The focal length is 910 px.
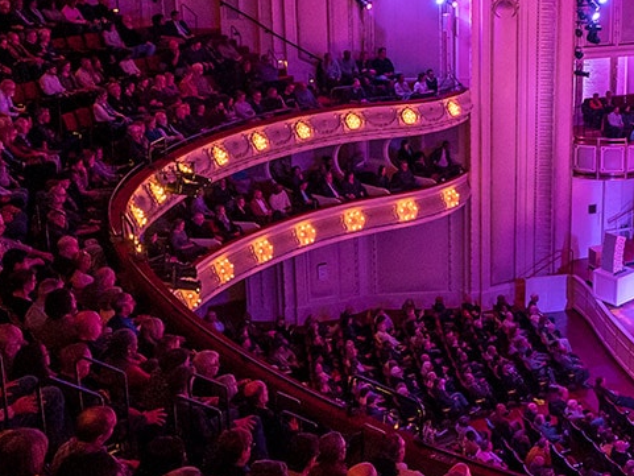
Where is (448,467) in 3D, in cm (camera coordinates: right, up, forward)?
(99, -163, 681)

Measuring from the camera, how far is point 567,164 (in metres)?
19.2

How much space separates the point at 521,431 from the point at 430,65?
9019 millimetres

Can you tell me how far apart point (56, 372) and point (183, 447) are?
1.29m

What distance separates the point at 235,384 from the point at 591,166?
1436 centimetres

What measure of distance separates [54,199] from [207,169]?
4.47m

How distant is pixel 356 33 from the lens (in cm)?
1788

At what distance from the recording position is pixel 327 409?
22.8 ft

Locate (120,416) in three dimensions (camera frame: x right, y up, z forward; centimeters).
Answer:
(-105, -100, 605)

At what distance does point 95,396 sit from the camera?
5.94m

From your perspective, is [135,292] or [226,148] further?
[226,148]

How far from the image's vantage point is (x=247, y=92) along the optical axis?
15441mm

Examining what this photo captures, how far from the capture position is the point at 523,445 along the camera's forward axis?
1173 cm

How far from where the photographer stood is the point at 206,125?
546 inches

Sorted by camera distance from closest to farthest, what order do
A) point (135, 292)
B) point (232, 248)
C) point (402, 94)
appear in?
point (135, 292), point (232, 248), point (402, 94)

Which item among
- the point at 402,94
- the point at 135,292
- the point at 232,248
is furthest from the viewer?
the point at 402,94

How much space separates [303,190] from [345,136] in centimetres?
121

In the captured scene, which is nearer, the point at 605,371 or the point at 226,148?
the point at 226,148

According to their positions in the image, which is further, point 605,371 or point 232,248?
point 605,371

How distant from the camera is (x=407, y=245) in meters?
18.7

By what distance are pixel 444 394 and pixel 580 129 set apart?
30.4 feet

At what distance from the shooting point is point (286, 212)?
49.8 ft

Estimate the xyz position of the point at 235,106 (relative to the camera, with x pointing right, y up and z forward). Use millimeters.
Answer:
(-1132, 2031, 14487)
